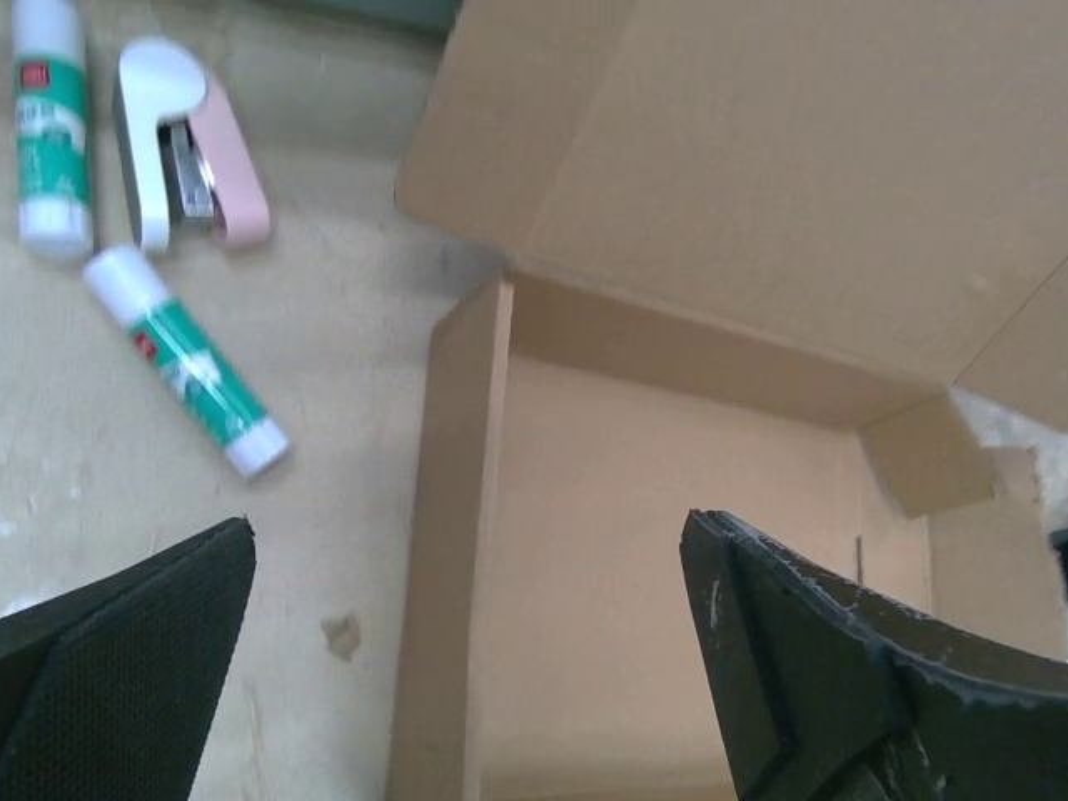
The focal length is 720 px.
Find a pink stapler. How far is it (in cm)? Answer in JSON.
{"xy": [189, 167], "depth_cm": 23.6}
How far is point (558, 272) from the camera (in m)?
0.25
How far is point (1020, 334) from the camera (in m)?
0.33
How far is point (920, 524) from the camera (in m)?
0.43
